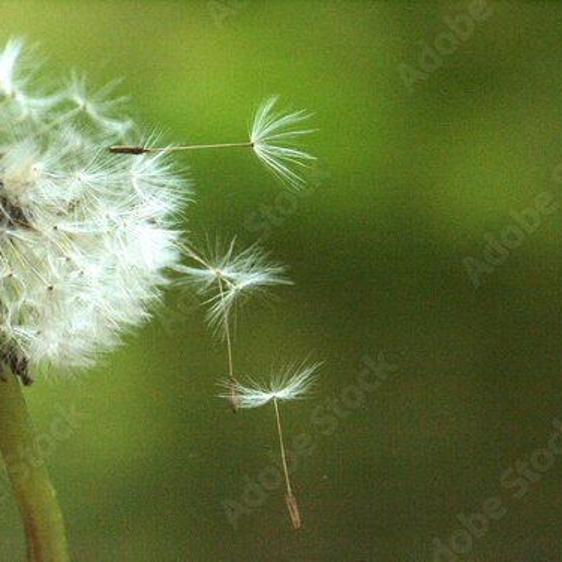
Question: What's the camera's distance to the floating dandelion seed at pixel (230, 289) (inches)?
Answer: 4.2

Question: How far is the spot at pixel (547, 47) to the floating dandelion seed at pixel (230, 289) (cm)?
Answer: 4.1

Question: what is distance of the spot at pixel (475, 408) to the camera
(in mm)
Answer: 120

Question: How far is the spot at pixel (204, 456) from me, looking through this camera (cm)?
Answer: 11.7

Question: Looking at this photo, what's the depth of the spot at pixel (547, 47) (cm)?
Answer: 12.3

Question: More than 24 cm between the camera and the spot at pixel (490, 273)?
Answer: No

